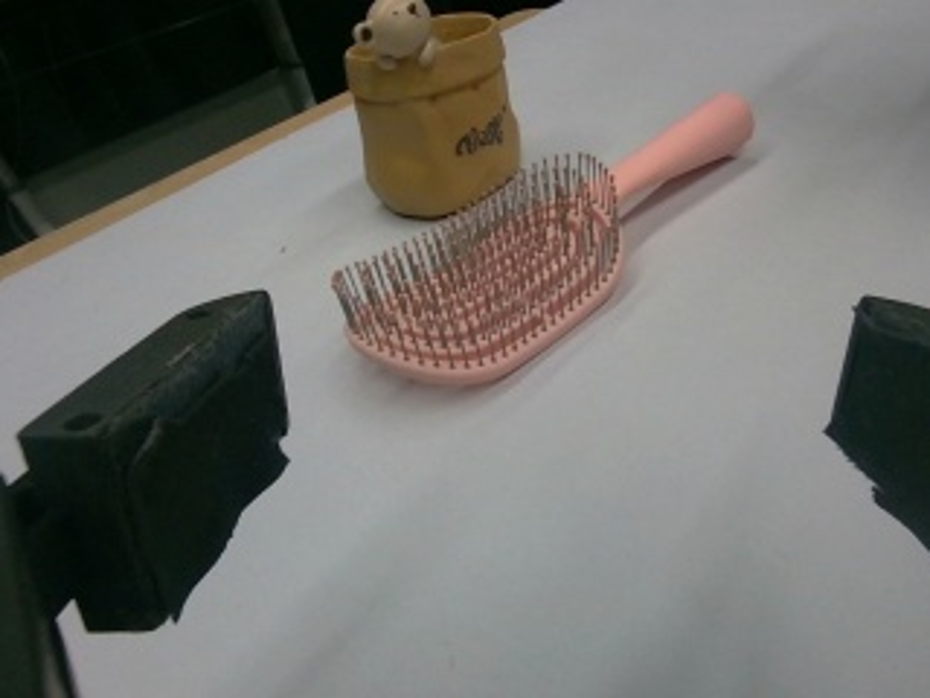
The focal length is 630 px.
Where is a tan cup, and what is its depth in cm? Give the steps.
Position in the image: (437, 123)
Edge pixels: (360, 131), (508, 102)
Span in pixels = √((508 - 360)² + (131 - 102)²) = 151 px
Physical span ≈ 7.4 cm
Depth = focal length × physical span / span in pixels = 630 × 7.4 / 151 = 30.9 cm
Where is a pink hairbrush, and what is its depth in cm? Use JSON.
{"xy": [463, 298], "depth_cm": 23.3}
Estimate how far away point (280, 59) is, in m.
1.739
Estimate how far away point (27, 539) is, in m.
0.060
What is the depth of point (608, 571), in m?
0.160
